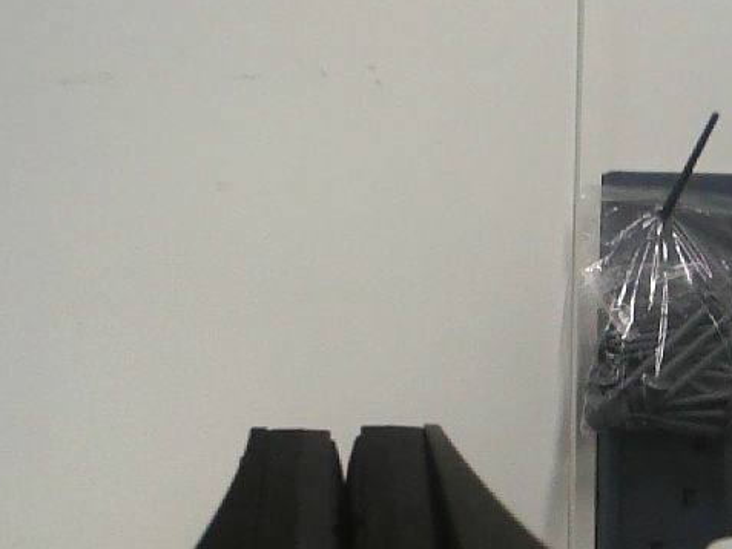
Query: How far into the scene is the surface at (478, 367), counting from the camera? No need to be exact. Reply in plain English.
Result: I'd estimate 860 mm.
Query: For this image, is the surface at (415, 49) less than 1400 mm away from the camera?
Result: Yep
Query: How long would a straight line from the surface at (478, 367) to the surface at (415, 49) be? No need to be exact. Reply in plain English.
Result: I'd say 367 mm.
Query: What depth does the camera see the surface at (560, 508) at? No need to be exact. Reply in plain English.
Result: 859 mm from the camera.
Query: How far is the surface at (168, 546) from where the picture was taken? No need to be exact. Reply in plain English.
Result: Somewhere near 835 mm.
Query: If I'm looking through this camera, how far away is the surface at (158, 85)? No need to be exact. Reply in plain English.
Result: 853 mm.
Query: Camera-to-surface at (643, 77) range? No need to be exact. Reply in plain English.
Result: It's 874 mm away.
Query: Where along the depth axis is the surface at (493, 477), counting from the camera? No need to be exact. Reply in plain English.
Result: The depth is 860 mm.
